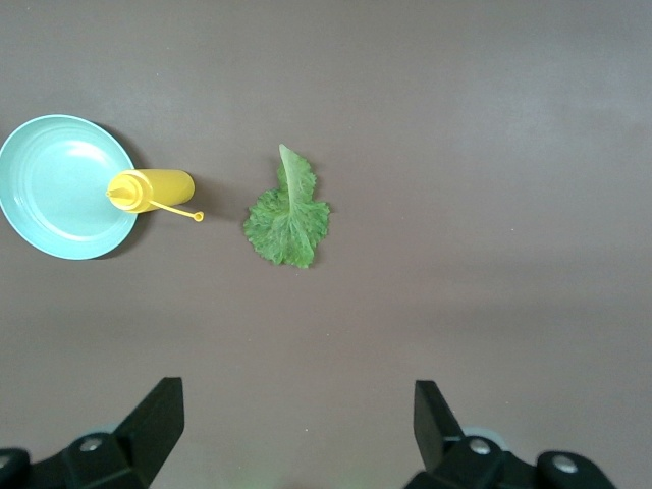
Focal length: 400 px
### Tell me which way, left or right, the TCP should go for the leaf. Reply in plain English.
In the photo, the leaf is found to the left of the gripper.

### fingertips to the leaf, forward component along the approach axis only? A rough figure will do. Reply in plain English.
The leaf lies ahead of the gripper tips, along the gripper axis, by 40 centimetres.

